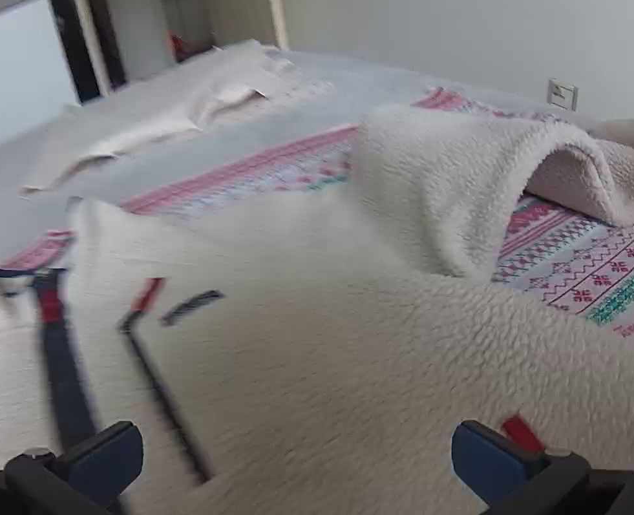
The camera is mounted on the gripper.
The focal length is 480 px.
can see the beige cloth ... yep
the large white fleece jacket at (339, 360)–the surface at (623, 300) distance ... 209mm
